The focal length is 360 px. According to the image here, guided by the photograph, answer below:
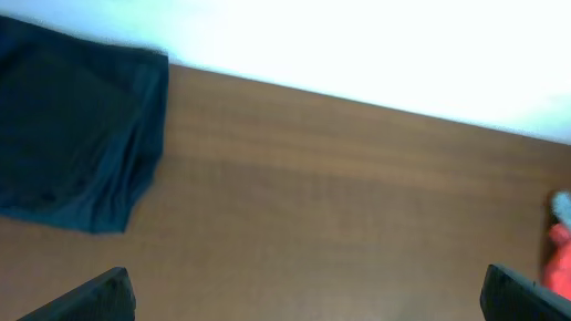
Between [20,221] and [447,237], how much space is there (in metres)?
0.62

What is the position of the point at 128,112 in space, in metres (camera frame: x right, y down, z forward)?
(-0.201, -0.062, 0.477)

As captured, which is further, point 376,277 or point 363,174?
point 363,174

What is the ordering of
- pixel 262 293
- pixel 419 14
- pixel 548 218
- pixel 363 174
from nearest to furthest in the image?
pixel 419 14 → pixel 262 293 → pixel 363 174 → pixel 548 218

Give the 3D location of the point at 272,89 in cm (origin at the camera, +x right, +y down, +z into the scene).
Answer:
(-2.0, -12.0, 60.8)

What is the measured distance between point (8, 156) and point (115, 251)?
0.526 ft

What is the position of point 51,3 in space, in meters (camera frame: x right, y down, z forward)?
(-0.300, -0.201, 0.479)

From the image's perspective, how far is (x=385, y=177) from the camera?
23.88 inches

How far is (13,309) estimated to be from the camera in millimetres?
425

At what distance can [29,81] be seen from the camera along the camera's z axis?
449 mm

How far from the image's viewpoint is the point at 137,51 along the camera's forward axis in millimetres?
528

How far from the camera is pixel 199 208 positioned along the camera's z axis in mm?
513

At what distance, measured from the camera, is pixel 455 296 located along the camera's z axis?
0.56 m

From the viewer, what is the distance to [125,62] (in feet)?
1.66

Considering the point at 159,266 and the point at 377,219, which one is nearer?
the point at 159,266

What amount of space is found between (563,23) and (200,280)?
1.912 ft

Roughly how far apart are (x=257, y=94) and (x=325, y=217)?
9.00 inches

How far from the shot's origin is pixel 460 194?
63.5 cm

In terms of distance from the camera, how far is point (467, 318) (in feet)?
1.83

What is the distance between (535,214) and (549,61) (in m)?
0.31

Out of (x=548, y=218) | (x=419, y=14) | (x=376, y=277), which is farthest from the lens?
(x=548, y=218)

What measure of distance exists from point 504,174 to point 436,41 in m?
0.35
